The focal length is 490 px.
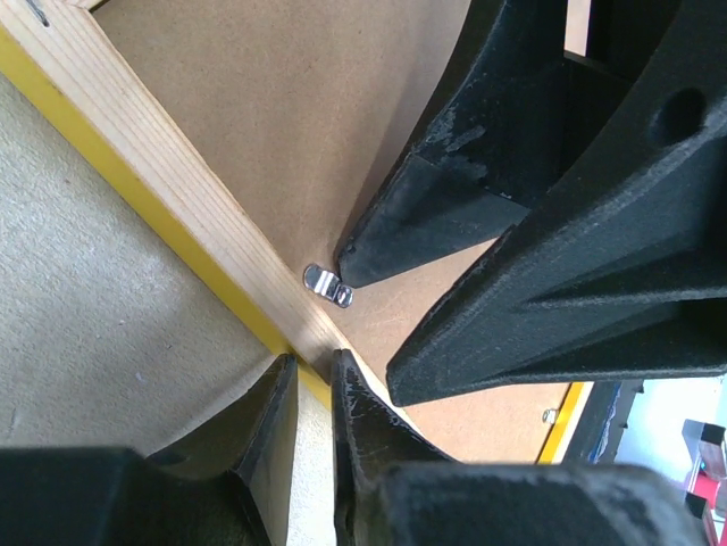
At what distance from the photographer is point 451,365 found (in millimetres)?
112

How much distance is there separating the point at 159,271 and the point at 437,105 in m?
0.088

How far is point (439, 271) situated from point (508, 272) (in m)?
0.111

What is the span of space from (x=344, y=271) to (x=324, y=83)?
5.9 centimetres

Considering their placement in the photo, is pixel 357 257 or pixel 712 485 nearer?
pixel 357 257

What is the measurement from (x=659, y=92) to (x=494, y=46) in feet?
0.173

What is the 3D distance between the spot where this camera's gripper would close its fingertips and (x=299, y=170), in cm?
5.8

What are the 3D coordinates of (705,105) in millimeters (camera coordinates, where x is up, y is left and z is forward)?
(25, -51, 75)

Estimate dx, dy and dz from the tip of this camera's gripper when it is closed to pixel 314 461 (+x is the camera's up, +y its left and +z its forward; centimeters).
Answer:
(-4.2, 0.3, 2.8)

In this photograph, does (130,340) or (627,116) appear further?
(130,340)

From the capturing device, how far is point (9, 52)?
0.089m

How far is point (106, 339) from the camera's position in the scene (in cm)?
11.7

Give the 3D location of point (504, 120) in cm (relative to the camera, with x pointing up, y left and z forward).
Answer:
(4.2, -3.9, 13.7)

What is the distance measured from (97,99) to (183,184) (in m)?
0.024

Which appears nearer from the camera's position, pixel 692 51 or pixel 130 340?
pixel 692 51

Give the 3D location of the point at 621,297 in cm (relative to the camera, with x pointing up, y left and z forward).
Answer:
(-0.5, -5.2, 10.1)

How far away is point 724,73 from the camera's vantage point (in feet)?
0.239

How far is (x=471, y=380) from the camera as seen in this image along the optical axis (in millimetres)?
117

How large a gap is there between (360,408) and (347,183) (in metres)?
0.088

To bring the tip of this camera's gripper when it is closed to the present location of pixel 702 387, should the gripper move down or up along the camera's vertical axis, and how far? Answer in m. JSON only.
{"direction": "down", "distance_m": 0.137}

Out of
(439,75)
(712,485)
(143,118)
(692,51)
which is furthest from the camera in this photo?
(712,485)

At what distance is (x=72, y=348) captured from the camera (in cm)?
11.2

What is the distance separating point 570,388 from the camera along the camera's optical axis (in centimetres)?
33.2

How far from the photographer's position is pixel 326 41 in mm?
150

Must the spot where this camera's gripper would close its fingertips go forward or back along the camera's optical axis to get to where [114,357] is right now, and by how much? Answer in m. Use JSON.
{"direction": "back", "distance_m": 0.028}

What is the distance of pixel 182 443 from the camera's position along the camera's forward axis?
77 mm

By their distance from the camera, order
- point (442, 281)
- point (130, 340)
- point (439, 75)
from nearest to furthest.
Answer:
point (130, 340), point (439, 75), point (442, 281)
